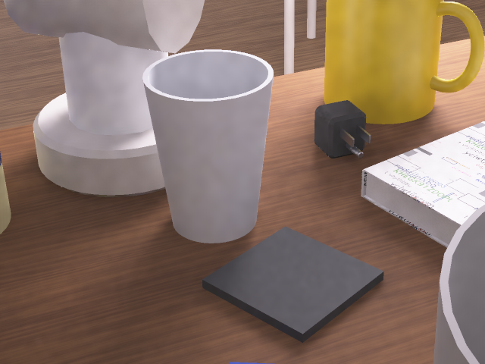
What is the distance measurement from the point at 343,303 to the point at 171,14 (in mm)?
211

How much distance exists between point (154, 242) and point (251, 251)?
0.063m

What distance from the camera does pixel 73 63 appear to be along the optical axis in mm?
581

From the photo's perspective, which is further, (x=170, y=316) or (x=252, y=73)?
(x=252, y=73)

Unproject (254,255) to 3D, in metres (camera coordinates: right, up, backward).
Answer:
(0.007, -0.043, -0.523)

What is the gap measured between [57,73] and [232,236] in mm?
2191

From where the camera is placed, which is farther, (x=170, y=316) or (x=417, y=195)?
(x=417, y=195)

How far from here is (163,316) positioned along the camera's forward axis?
1.591 ft

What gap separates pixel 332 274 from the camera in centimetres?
50.5

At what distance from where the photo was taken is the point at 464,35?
283.3cm

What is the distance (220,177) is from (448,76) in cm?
31.6

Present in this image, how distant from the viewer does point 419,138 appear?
660 mm

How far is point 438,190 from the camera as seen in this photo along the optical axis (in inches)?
21.79

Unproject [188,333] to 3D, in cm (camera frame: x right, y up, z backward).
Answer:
(-2.8, -7.9, -47.2)

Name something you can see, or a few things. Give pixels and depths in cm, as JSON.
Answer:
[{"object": "cup", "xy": [211, 139], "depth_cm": 50.1}, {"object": "plug", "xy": [340, 130], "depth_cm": 62.2}]

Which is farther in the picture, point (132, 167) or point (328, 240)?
point (132, 167)

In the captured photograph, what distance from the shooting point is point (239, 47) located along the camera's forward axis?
109.68 inches

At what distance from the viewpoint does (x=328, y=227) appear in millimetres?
558
